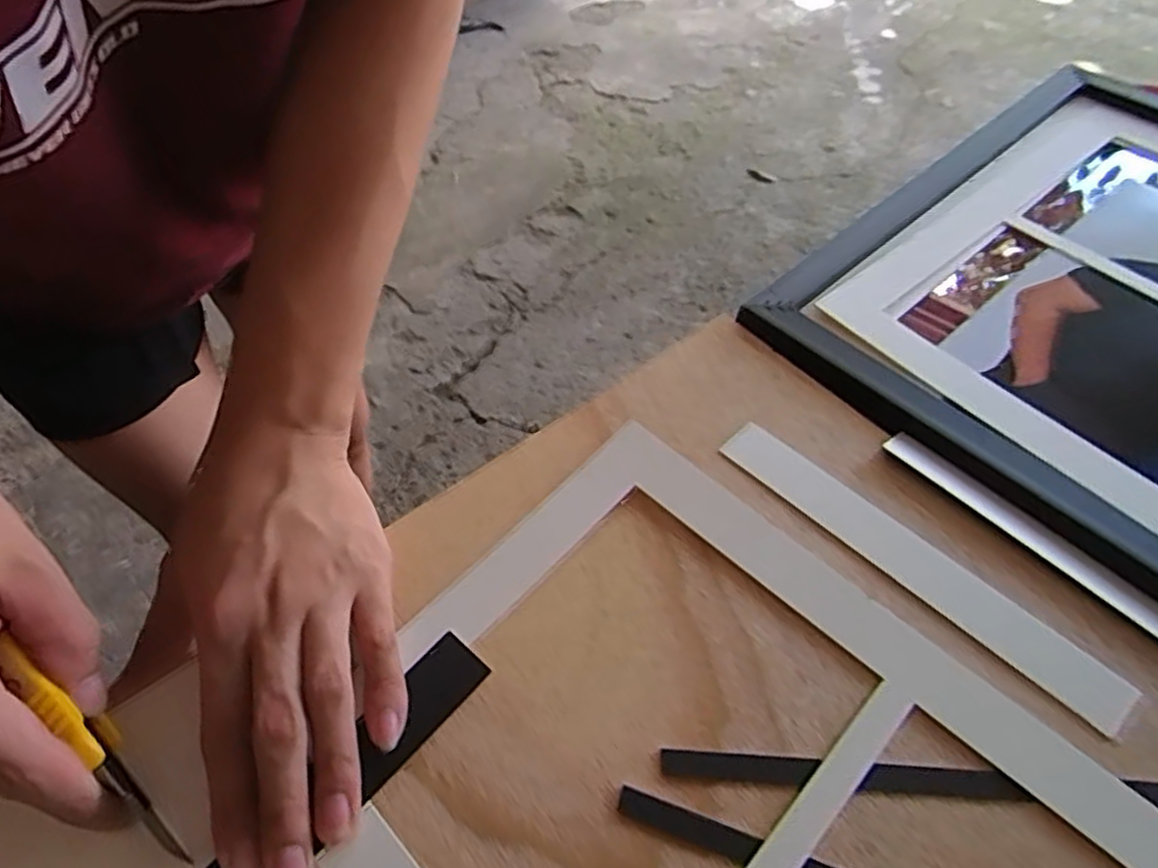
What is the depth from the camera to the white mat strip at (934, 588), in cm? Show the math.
Opposite edges: (737, 431), (1128, 719)
Physical size parallel to the image plane: about 20.6 cm
Size in pixels = sqrt((1128 - 737)^2 + (719 - 431)^2) = 486 px
Focal length: about 710 px
Distance = focal length * physical size / size in pixels = 710 * 20.6 / 486 = 30.1 cm
